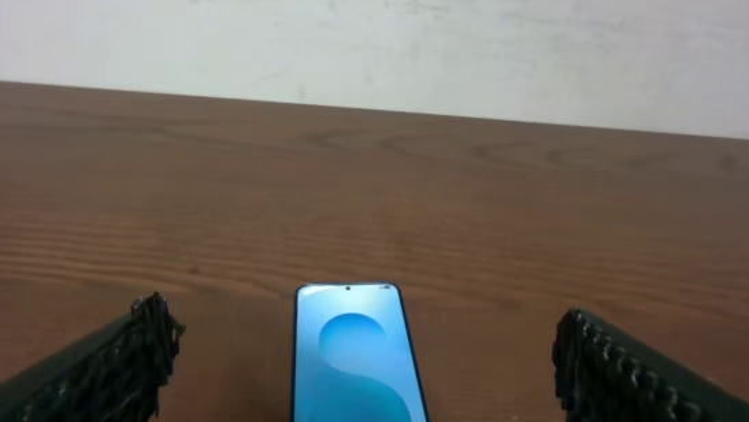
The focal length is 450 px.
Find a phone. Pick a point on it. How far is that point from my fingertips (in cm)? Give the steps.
Where the fingertips would meet: at (360, 333), depth: about 9.5 cm
Phone: at (356, 385), depth: about 25.4 cm
Forward = object depth - fingertip depth = 25.4 - 9.5 = 15.9 cm
Right of the fingertips: about -0.4 cm
Down from the fingertips: about 8.6 cm
Distance = sqrt(forward^2 + right^2 + down^2) = sqrt(15.9^2 + (-0.4)^2 + 8.6^2) = 18.1 cm
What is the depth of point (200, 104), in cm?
57.6
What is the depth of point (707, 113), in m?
0.635
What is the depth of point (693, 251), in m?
0.403
